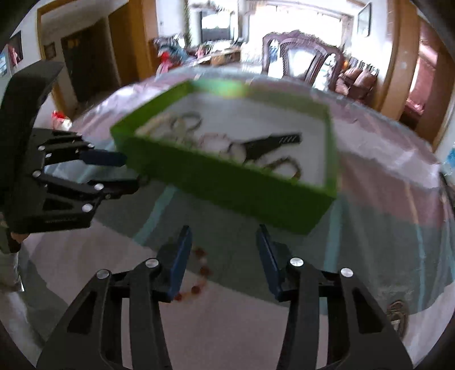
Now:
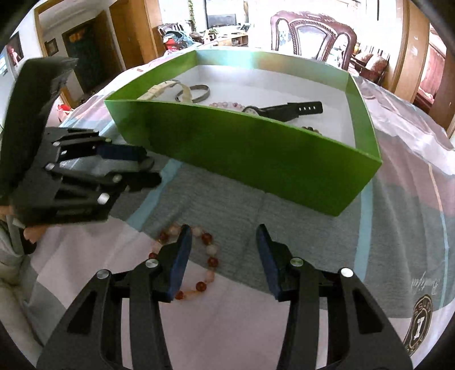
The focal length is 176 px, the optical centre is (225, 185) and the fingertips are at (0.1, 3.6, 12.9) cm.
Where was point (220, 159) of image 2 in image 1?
[207, 190]
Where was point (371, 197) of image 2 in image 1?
[339, 217]
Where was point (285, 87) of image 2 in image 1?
[270, 116]
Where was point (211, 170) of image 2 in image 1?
[199, 197]
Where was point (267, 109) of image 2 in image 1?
[251, 143]
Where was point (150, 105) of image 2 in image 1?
[150, 142]
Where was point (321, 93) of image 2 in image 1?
[303, 122]
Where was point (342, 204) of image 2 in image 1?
[308, 226]
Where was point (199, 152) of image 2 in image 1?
[189, 180]
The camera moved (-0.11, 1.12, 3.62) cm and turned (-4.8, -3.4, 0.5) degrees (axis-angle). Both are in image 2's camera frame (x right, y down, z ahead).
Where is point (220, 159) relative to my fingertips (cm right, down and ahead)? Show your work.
Match in image 1: (207, 190)
Lens distortion: small
With the camera's turn undone = (207, 190) rotated by (4.8, 3.4, -0.5) degrees = (217, 175)
Shift in y = 175 - 159 = 16 px
Pixels from centre = 175 - 185 = -10 px
Depth = (focal length * move down - pixels from centre * move ahead) / shift = (176 * 1.12 - (-10) * 3.62) / 16 = (197.12 - (-36.2)) / 16 = 233.32 / 16 = 14.6 cm
Right of the camera = (x - centre x) * depth / focal length = (220 - 225) * 14.6 / 176 = -0.4 cm
Down from the camera = (y - centre y) * depth / focal length = (159 - 185) * 14.6 / 176 = -2.2 cm
From the fingertips = (right, down, depth) - fingertips = (-0.4, -2.2, 14.6) - (0.1, 3.6, 12.9) = (-0.5, -5.8, 1.7) cm
Between the fingers? no
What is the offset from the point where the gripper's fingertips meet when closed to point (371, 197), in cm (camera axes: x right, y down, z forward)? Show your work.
Match in image 1: (339, 217)
Lens distortion: too large to triangulate
Depth by eye ≈ 13.6 cm
Right of the camera ≈ 15.3 cm
Down from the camera ≈ 1.3 cm
From the fingertips = (right, down, depth) - fingertips = (15.3, 1.3, 13.6) - (0.1, 3.6, 12.9) = (15.2, -2.3, 0.7) cm
Between the fingers? no
